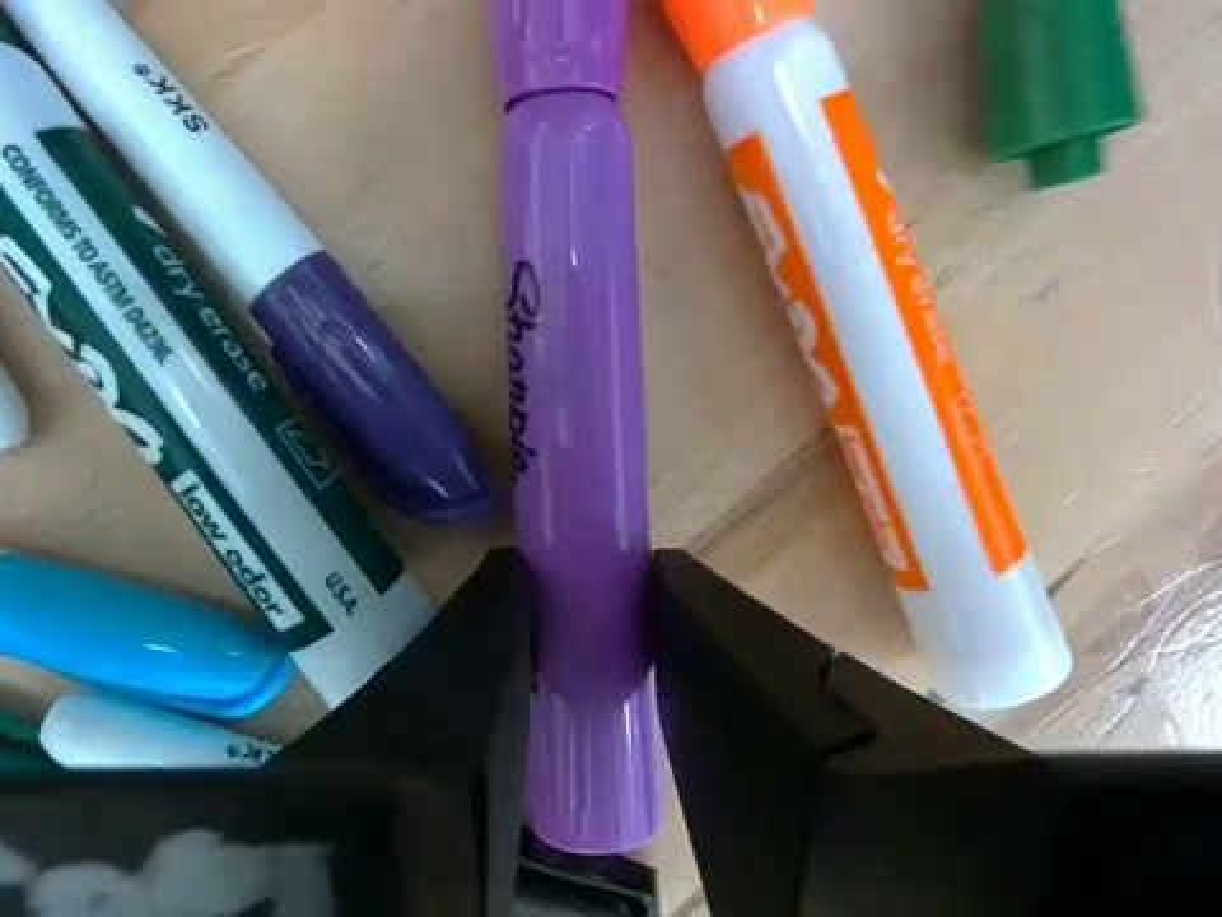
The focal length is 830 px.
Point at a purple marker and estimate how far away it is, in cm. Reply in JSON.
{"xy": [584, 151], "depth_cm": 9.5}
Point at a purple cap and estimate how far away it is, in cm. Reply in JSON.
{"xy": [566, 42], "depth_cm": 9.6}
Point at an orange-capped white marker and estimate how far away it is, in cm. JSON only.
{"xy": [780, 103], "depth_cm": 9.9}
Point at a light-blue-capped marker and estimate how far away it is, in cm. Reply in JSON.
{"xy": [67, 620], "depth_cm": 9.9}
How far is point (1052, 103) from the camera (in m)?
0.107
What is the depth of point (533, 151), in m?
0.096
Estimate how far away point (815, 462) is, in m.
0.119
